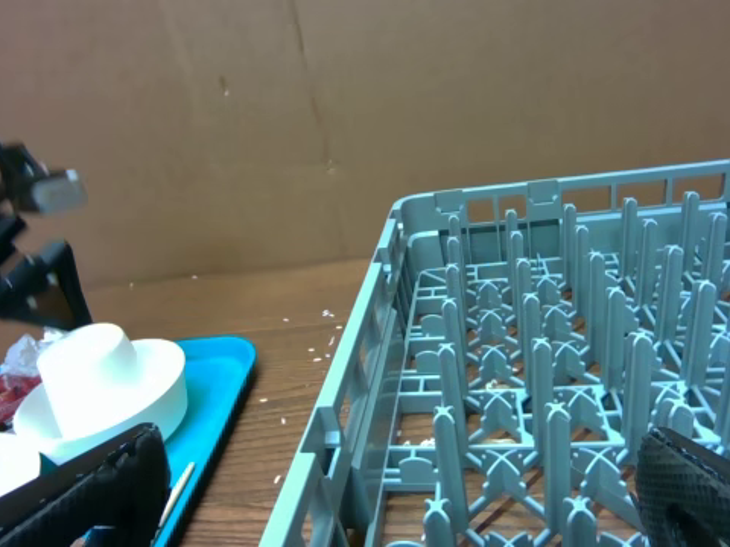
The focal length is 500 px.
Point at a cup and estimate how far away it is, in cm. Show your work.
Location: (108, 382)
Edge pixels: (24, 402), (184, 370)
Size in the image = √((184 - 24)² + (402 - 370)²) = 163 px
Real size ≈ 11.5 cm
Depth = focal length · real size / size in the image = 500 · 11.5 / 163 = 35.3 cm
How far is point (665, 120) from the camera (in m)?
0.55
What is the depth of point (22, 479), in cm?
34.8
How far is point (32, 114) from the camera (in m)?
0.60
